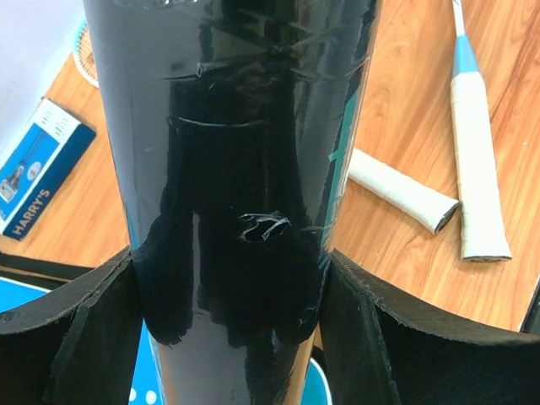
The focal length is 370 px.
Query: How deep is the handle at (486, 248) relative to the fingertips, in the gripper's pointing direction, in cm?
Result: 6.0cm more.
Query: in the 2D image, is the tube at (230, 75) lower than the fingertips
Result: No.
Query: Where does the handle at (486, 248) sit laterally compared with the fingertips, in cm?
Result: That's 18.2cm right.
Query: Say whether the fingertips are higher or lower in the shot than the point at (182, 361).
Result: The fingertips are higher in the shot.
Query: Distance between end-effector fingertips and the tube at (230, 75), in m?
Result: The gap is 0.091m.
